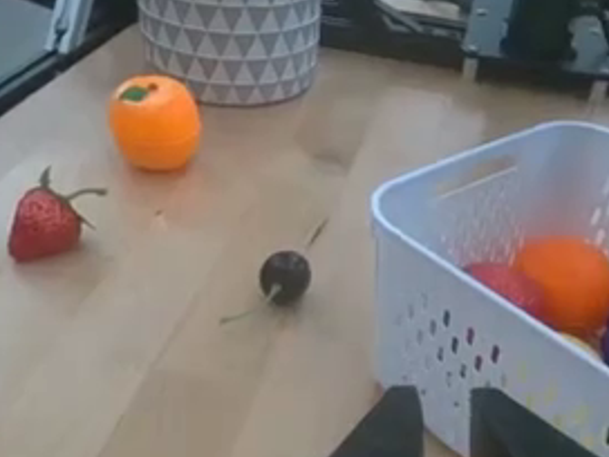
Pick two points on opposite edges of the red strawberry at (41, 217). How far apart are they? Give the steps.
Real size ≈ 3.1 cm
Edges: (17, 206), (78, 233)
Size in the image = √((78 - 17)² + (233 - 206)²) = 67 px
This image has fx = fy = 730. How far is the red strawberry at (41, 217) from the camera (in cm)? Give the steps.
Depth = focal length · real size / size in the image = 730 · 3.1 / 67 = 33.8 cm
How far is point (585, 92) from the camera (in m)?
0.605
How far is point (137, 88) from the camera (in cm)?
41.6
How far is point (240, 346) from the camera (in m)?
0.326
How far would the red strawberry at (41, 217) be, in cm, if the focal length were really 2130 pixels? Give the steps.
Depth = focal length · real size / size in the image = 2130 · 3.1 / 67 = 98.6 cm
